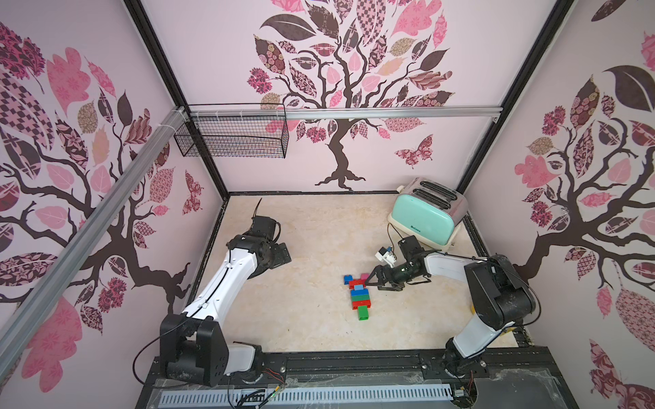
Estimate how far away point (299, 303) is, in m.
0.90
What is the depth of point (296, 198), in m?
1.23
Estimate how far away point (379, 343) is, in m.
0.80
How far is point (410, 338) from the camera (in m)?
0.82
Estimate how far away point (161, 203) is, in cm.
81.5
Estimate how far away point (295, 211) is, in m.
1.17
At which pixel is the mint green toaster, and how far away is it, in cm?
(433, 213), 92.2 cm
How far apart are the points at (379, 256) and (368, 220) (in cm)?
26.8
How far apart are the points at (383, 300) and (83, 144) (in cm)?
94.1
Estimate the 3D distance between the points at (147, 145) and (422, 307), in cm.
103.8
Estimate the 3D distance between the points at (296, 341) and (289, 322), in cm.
6.4
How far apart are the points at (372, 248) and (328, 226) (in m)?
0.22
